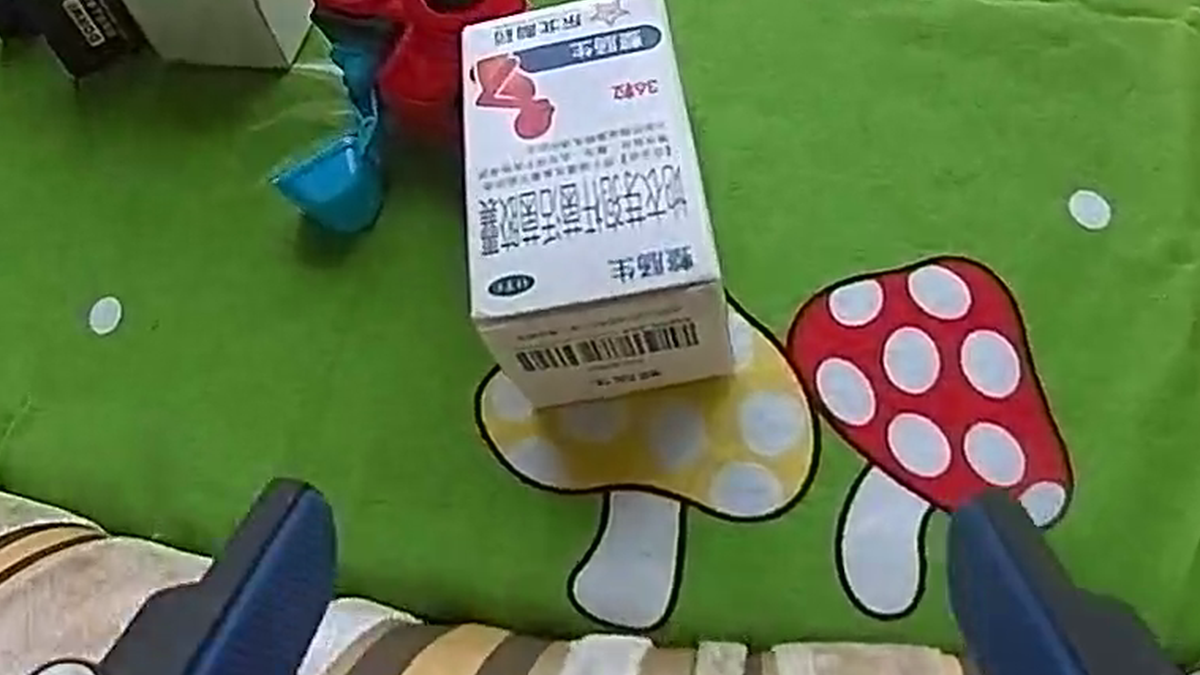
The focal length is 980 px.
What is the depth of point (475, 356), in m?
0.196
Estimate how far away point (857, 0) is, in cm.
23.5
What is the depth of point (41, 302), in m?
0.213
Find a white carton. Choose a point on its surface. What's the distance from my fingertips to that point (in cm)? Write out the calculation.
Where the fingertips would meet: at (653, 499), depth ≈ 12.9 cm
White carton: at (598, 293), depth ≈ 15.5 cm
Ahead = object depth − fingertip depth = 15.5 − 12.9 = 2.6 cm
Right of the fingertips ≈ -0.9 cm
Down from the fingertips ≈ -2.7 cm
Total distance = √(ahead² + right² + down²) = √(2.6² + (-0.9)² + (-2.7)²) = 3.9 cm
